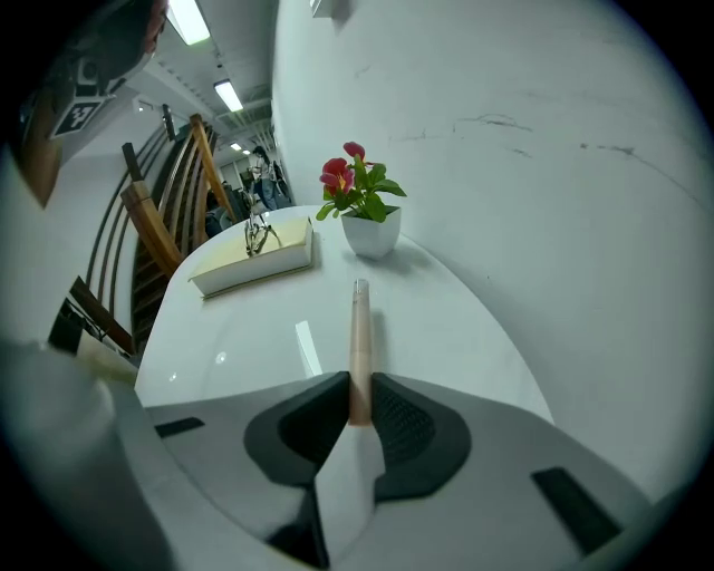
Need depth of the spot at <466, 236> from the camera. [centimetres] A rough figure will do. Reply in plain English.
In camera coordinates, the spot at <466, 236> has a depth of 18 cm.

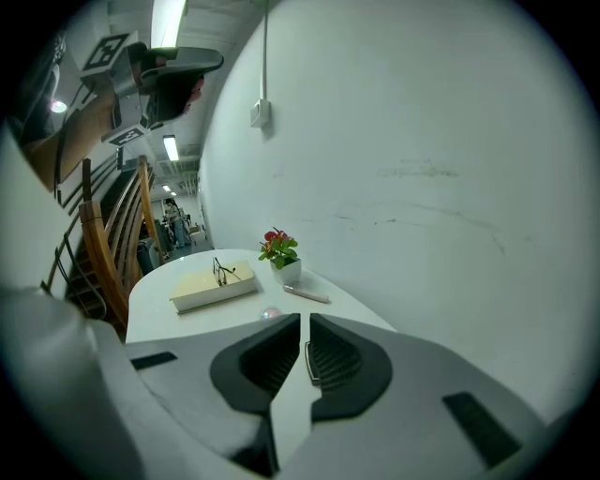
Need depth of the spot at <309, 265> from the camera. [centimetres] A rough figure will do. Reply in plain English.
In camera coordinates, the spot at <309, 265> has a depth of 45 cm.

